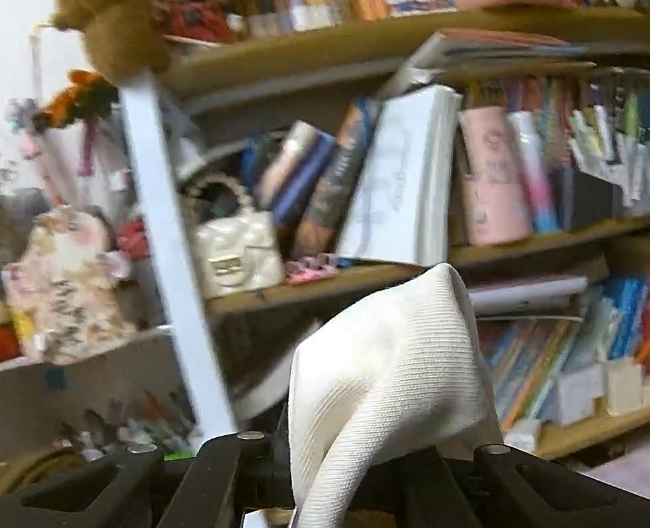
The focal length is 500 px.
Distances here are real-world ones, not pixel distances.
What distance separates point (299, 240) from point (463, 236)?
0.648ft

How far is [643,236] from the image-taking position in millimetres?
672

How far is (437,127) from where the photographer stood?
0.526m

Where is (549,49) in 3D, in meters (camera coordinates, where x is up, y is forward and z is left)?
(0.272, 0.540, -0.278)

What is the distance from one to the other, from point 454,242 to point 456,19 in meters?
0.272

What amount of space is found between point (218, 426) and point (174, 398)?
28.0 centimetres

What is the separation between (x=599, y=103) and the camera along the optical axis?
563 mm

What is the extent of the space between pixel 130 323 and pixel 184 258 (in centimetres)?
11.5

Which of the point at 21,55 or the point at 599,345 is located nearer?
the point at 599,345

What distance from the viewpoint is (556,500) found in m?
0.072

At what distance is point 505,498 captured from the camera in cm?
7.3

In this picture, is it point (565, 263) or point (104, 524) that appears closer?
point (104, 524)

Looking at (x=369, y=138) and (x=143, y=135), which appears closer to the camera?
(x=143, y=135)

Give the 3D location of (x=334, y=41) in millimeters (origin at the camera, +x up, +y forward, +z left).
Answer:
(265, 557, -11)

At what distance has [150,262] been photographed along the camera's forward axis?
582 millimetres

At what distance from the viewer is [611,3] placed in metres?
0.536

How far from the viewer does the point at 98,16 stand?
452 mm
